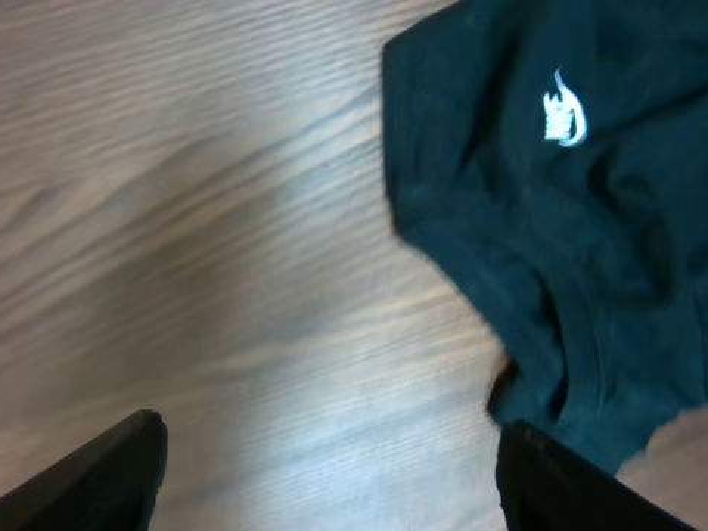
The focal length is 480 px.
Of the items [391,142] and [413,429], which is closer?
[391,142]

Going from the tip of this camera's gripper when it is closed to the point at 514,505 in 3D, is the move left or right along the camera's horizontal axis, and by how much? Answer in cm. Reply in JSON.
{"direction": "right", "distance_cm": 3.4}

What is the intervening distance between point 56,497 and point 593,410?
30.3 cm

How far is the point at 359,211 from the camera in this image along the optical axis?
0.272 metres

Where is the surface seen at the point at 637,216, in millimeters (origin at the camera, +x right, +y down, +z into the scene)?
(160, -28, 275)

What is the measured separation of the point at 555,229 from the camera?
272mm

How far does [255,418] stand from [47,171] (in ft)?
0.581

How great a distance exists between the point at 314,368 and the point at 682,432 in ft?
0.880

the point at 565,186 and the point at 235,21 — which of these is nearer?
the point at 235,21

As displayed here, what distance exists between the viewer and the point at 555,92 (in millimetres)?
268

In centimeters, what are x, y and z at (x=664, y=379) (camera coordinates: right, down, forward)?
(17.7, 6.5, 27.8)

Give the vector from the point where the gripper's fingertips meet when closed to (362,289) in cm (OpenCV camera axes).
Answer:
(0.9, -2.0, 18.6)

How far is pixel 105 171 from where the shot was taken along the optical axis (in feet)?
0.800

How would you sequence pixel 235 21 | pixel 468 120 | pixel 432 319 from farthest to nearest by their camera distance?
1. pixel 432 319
2. pixel 468 120
3. pixel 235 21

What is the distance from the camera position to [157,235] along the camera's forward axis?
254mm

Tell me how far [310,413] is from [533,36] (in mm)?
248

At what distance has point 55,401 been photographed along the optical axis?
0.857 ft

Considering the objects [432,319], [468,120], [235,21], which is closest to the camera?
[235,21]

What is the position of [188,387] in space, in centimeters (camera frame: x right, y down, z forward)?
(-9.6, 7.1, 27.4)

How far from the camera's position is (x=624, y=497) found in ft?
0.210

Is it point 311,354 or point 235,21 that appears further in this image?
point 311,354

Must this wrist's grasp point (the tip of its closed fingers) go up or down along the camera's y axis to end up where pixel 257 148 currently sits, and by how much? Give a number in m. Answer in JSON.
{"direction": "up", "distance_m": 0.097}

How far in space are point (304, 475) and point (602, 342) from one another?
0.636 feet

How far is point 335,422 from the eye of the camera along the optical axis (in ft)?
0.968

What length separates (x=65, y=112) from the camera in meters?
0.235

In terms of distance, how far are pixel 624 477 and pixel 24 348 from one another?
39.6 cm

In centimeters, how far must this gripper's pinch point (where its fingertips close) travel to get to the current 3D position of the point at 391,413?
21.6
